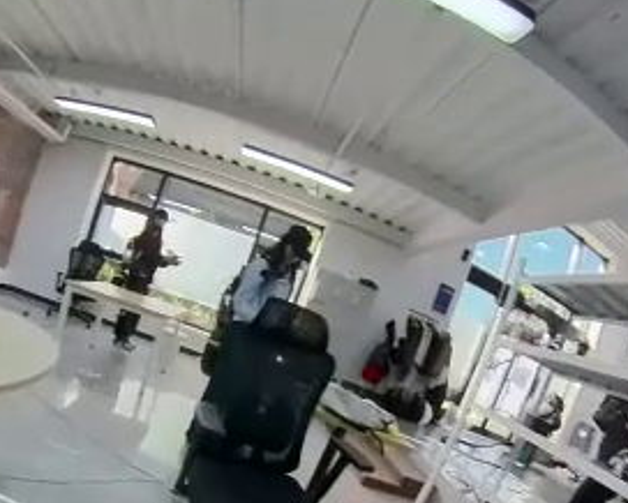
Q1. Give me the depth of the spot at (x=178, y=395).
A1. 3.12 m

Q2. Give me the depth of the spot at (x=245, y=208).
A2. 5.51 m

Q3. Give me the depth of the spot at (x=312, y=77).
A3. 2.93 m

